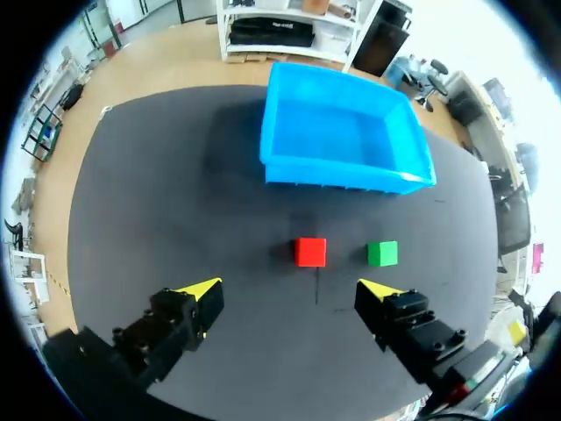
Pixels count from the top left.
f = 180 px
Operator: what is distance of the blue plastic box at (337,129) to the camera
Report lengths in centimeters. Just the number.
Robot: 25.9
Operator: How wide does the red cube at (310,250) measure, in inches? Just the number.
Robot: 1.3
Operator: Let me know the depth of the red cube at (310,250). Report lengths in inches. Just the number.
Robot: 7.6
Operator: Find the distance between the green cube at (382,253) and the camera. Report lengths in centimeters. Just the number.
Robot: 20.2
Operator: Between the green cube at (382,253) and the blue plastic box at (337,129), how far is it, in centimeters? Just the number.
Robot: 19.3
